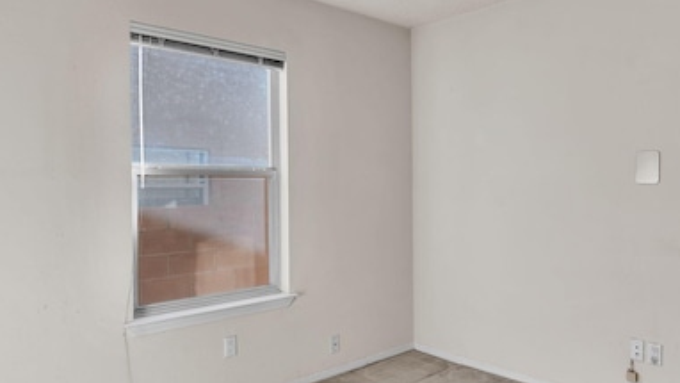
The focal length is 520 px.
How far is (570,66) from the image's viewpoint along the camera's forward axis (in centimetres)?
294

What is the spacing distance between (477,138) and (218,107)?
5.54 ft

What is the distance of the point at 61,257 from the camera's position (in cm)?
265

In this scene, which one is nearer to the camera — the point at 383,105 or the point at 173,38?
the point at 173,38

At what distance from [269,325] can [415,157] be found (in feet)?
5.39

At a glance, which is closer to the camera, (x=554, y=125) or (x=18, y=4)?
(x=18, y=4)

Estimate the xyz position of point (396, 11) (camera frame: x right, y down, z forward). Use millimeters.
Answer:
(405, -1247, 3587)

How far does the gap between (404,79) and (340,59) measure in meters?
0.61

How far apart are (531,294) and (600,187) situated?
2.73 ft

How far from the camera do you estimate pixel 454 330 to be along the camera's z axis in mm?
3714

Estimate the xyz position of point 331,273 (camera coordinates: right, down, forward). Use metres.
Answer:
(-0.03, 0.56, 3.58)

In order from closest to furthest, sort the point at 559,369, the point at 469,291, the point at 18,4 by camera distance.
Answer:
the point at 18,4
the point at 559,369
the point at 469,291

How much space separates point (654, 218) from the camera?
8.45 ft

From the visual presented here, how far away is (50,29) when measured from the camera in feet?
8.55

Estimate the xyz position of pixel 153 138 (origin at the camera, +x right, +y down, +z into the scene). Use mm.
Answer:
(-956, -282, 2943)

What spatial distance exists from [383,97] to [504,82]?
92 centimetres

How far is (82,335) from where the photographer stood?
269 cm

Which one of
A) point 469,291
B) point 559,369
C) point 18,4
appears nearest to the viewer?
point 18,4

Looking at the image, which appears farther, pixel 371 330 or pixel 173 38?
pixel 371 330

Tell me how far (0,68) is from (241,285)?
5.26ft

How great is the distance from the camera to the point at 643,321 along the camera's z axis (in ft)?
8.61

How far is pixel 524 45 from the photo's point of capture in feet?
10.4

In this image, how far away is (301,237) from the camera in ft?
11.3
